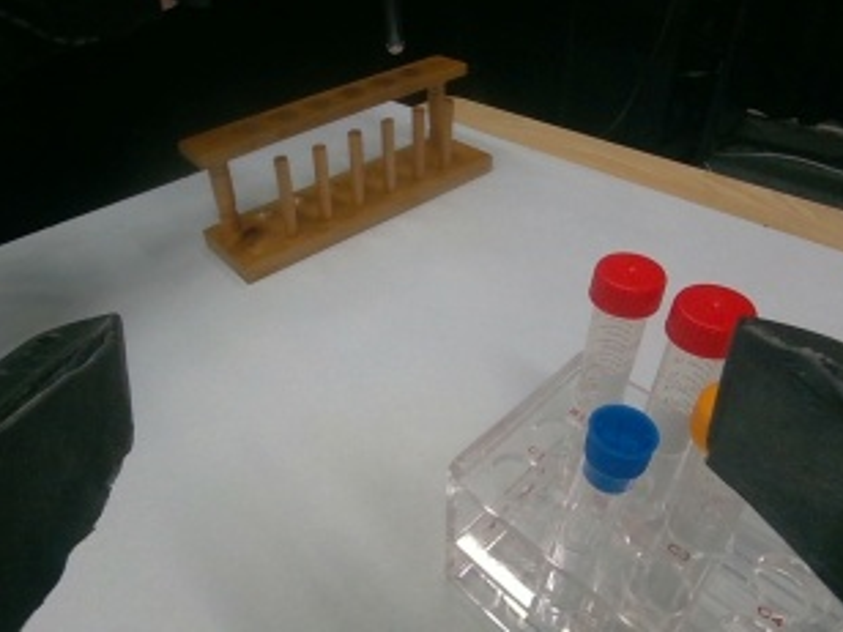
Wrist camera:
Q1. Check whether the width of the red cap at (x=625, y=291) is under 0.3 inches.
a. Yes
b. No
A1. b

